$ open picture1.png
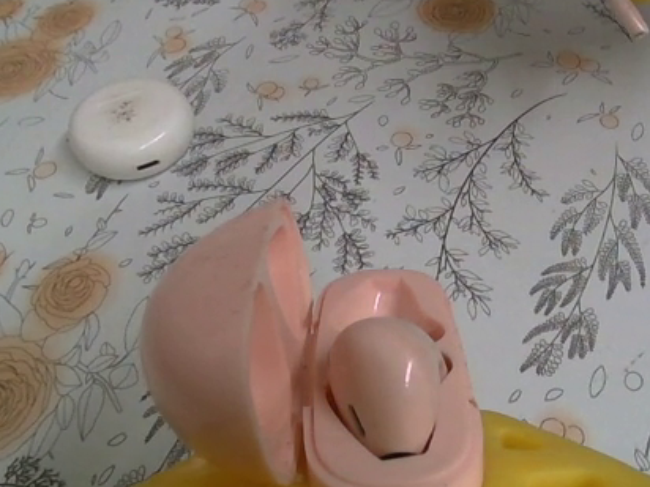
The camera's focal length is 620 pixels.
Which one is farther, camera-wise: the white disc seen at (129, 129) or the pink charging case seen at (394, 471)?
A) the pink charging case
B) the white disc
B

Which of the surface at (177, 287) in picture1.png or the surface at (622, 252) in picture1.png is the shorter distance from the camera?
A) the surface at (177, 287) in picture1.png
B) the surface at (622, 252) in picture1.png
A

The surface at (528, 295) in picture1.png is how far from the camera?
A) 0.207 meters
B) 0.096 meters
A

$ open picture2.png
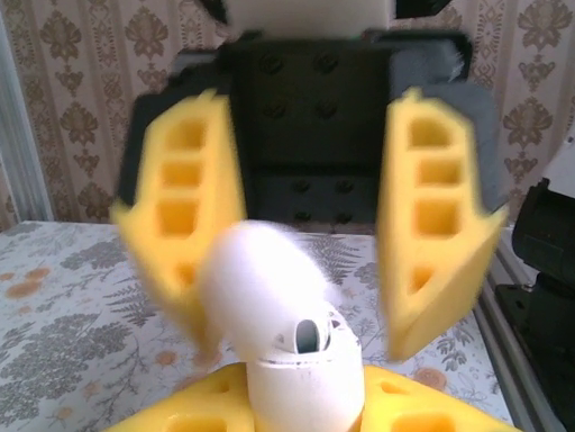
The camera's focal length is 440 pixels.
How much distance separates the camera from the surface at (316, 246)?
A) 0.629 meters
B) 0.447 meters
A

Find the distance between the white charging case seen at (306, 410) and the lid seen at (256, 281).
0.021 meters

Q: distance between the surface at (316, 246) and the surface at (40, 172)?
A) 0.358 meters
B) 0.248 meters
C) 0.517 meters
C

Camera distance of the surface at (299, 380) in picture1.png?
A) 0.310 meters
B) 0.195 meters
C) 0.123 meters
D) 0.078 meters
D

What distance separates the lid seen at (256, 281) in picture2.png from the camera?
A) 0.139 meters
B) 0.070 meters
B

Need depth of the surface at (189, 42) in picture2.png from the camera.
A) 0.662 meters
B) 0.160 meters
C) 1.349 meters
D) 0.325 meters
A

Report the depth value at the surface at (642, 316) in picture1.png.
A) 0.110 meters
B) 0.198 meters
B

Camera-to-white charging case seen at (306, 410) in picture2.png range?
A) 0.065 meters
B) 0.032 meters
A

